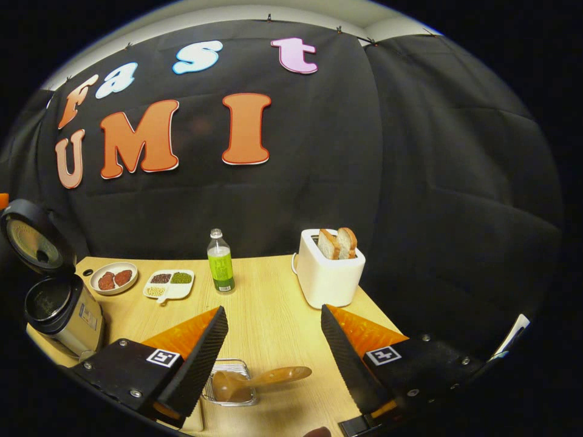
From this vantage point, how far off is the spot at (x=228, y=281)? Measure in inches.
17.9 in
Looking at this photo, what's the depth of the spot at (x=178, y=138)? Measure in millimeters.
511 mm
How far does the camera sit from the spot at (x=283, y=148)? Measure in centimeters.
61.2 cm
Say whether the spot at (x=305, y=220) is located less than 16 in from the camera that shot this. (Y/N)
N
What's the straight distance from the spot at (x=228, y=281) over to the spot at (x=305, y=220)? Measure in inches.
14.7 in
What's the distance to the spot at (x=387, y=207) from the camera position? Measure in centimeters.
72.7 cm
